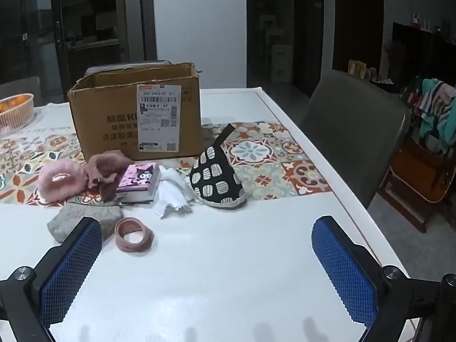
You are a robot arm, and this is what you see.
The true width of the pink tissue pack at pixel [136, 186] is 5.9 cm.
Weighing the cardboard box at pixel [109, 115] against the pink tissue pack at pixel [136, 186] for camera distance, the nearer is the pink tissue pack.
